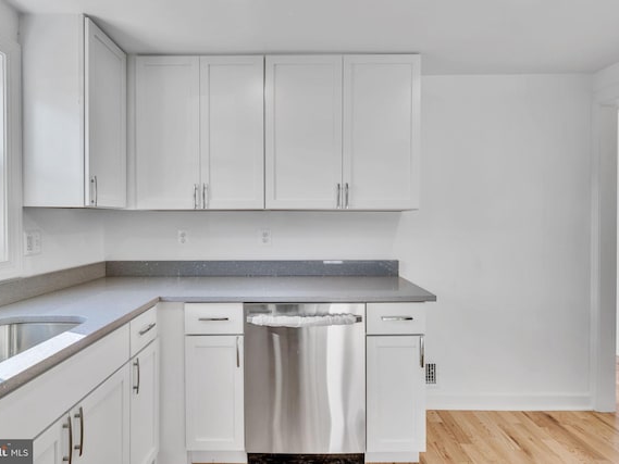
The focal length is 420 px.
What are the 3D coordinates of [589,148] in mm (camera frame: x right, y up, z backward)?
(1847, 553, -2764)

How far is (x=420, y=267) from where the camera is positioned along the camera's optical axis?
277 cm

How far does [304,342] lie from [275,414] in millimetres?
391

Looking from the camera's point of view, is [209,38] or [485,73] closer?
[209,38]

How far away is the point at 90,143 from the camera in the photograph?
1966mm

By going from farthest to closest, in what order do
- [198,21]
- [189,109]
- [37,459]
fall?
[189,109] → [198,21] → [37,459]

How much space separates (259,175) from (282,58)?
2.21 ft

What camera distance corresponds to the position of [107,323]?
152 cm

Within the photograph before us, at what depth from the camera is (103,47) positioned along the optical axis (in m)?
2.09

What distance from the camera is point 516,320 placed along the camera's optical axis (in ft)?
9.12

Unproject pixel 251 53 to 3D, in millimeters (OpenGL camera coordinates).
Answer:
(-329, 1017, -2366)

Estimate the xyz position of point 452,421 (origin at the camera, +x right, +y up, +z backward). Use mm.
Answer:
(887, -1180, -2598)

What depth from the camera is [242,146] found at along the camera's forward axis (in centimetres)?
237

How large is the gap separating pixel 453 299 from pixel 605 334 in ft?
3.26

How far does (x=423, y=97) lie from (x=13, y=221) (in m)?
2.42

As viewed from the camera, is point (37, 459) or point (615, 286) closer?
point (37, 459)

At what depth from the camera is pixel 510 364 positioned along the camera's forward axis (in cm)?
277

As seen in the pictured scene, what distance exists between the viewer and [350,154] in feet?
7.77

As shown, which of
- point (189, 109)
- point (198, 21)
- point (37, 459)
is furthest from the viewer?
point (189, 109)

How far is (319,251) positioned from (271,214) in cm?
40

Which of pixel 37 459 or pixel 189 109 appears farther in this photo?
pixel 189 109

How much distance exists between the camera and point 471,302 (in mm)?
2778

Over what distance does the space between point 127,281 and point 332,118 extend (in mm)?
1542
